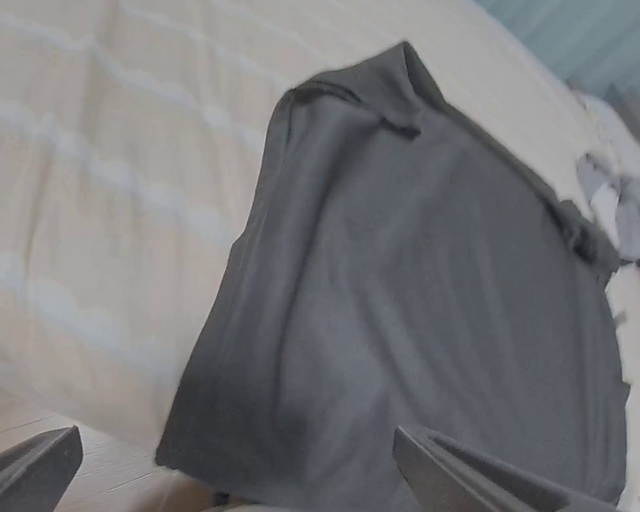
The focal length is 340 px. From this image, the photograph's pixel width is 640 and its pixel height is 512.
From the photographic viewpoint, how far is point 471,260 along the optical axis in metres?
0.281

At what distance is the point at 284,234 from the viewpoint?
190 mm

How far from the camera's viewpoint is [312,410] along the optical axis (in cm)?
16.4

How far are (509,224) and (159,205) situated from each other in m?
0.339

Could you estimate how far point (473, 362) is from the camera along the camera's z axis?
0.779 feet

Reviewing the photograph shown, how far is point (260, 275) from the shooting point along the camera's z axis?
178mm

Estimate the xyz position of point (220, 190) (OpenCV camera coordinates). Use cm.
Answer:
(-5.5, -3.8, 18.6)

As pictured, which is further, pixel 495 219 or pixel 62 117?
pixel 495 219

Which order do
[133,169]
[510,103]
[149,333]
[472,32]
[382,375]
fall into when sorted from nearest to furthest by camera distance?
[149,333], [133,169], [382,375], [510,103], [472,32]

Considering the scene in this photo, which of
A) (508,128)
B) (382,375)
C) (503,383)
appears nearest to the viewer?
(382,375)

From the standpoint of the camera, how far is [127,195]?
15.5 cm

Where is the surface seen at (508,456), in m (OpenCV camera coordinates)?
(0.150, 0.146, 0.227)

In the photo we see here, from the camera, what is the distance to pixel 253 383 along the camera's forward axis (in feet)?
0.498

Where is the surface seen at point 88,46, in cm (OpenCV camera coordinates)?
(-15.0, -14.9, 17.6)

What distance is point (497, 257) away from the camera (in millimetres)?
307

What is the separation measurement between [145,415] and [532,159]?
1.915ft

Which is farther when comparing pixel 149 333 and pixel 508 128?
pixel 508 128

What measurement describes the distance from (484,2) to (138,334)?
5.920ft

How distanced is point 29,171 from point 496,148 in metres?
0.469

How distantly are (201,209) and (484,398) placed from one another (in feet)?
0.757

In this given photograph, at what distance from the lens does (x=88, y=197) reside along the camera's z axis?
14.3cm

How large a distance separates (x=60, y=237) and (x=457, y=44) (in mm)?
685

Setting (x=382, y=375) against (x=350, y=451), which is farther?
(x=382, y=375)
